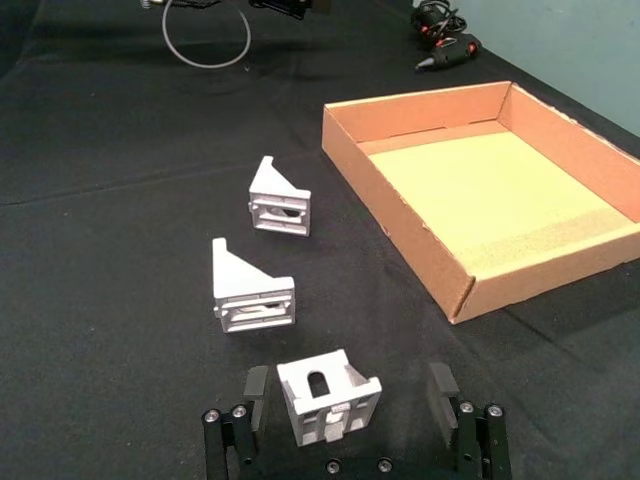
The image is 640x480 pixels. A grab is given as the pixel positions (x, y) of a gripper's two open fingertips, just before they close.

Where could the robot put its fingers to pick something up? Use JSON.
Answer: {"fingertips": [[239, 344], [248, 257]]}

